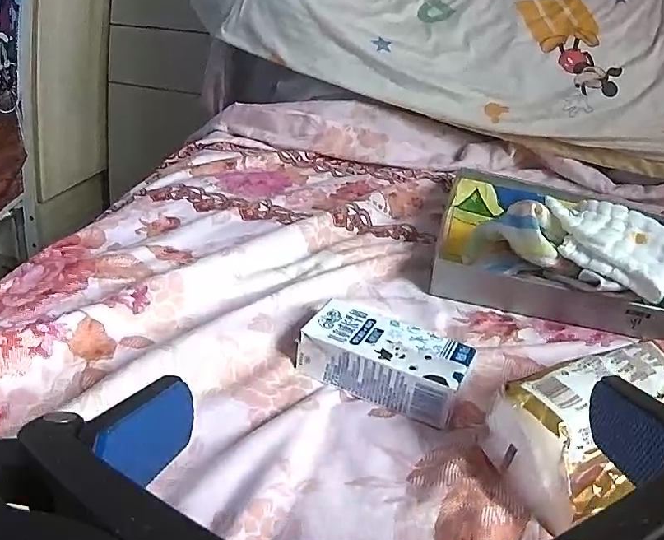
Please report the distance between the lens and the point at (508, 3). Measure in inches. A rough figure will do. Somewhere near 32 in.
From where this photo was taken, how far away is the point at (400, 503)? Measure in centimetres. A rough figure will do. It's roughly 33 cm from the lens.
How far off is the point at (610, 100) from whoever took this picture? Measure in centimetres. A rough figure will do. About 76 cm from the camera.
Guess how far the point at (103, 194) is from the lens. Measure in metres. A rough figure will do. Around 1.44 m.
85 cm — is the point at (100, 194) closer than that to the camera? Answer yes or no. no
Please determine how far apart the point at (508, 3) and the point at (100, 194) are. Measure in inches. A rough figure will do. ~41 in
